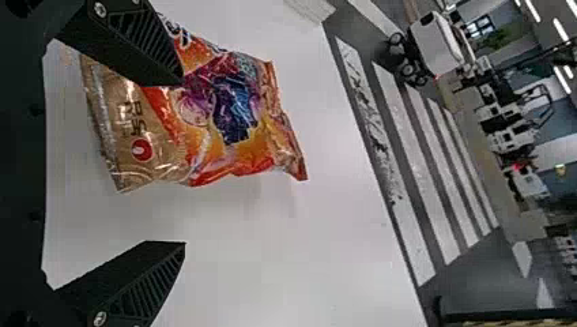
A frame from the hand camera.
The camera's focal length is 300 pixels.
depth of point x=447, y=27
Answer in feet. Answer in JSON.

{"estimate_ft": 12.7}

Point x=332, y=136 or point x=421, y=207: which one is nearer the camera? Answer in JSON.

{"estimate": "point x=332, y=136"}

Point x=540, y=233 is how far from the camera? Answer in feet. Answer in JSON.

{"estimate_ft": 16.8}

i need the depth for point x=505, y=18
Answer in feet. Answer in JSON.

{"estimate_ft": 39.3}

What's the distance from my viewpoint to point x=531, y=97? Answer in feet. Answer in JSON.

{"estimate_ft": 30.5}

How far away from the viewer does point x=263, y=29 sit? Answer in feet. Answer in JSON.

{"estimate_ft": 1.6}

